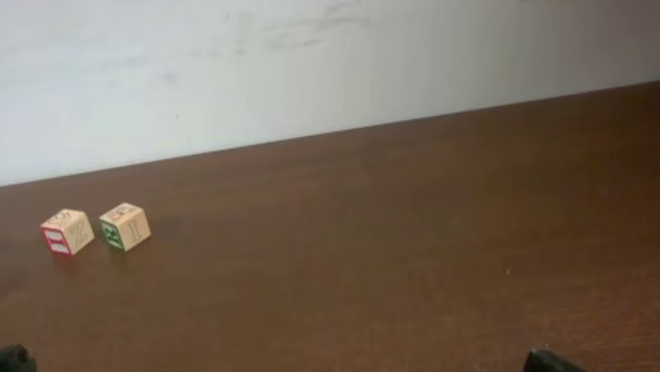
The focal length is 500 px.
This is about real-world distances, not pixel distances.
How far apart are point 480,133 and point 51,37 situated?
50.0 cm

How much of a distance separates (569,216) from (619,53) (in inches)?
13.04

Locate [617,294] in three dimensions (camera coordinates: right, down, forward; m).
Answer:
(0.191, 0.072, 0.355)

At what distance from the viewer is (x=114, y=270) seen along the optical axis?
419mm

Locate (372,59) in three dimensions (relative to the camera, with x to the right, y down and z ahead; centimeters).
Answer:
(4.9, -15.1, 61.0)

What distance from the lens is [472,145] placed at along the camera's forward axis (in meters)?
0.570

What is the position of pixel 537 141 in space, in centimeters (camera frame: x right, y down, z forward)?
(22.2, -4.8, 56.7)

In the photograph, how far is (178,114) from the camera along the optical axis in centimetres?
60.1

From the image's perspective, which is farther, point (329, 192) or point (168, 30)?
point (168, 30)

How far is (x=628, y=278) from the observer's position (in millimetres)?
366

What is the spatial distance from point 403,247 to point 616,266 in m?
0.149

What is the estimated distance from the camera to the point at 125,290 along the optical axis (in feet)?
1.292

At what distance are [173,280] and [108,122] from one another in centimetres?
28.2

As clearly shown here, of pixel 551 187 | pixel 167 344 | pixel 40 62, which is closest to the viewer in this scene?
pixel 167 344

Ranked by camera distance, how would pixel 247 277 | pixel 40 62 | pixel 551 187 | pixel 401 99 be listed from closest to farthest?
pixel 247 277
pixel 551 187
pixel 40 62
pixel 401 99

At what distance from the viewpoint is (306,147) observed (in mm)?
608

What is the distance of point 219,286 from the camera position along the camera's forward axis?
39.1cm

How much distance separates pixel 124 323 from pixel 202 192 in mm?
197

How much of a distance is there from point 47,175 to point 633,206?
635 mm

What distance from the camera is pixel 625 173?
0.492m

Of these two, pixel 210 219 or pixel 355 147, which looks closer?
pixel 210 219

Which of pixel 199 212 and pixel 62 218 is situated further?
pixel 199 212

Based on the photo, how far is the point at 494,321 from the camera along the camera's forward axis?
33.8 cm
